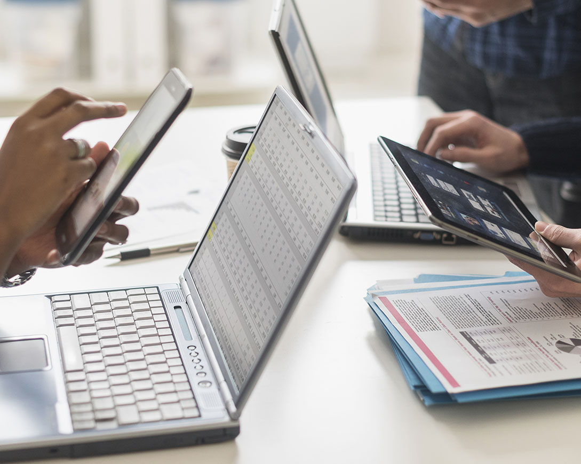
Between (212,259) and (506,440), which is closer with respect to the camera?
(506,440)

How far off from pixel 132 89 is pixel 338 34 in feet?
3.71

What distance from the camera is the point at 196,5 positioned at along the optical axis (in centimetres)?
310

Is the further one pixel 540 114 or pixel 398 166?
pixel 540 114

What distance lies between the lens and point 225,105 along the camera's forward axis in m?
3.27

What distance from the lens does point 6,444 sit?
54 centimetres

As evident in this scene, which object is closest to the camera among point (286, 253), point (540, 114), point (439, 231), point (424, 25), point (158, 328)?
point (286, 253)

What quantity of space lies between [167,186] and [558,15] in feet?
3.07

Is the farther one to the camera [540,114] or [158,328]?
[540,114]

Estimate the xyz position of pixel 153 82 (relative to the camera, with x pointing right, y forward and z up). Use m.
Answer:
(-0.65, 3.14, 0.71)

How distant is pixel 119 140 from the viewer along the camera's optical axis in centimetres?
81

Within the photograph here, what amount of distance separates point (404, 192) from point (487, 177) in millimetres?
229

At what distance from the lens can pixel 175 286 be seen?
79 centimetres

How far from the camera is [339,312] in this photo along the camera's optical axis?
2.63 feet

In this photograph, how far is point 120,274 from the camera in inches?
34.3

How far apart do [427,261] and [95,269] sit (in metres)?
0.46

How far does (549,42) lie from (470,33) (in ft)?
0.84

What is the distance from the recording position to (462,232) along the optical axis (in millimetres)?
690

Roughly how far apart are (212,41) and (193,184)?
7.35ft

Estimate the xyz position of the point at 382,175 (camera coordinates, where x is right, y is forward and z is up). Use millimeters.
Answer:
(161, 1154, 99)

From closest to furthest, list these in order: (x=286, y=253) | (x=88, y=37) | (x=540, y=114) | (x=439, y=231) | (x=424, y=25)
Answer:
1. (x=286, y=253)
2. (x=439, y=231)
3. (x=540, y=114)
4. (x=424, y=25)
5. (x=88, y=37)

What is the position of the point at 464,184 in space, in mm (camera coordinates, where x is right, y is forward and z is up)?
(234, 891, 63)

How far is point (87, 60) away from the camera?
317cm
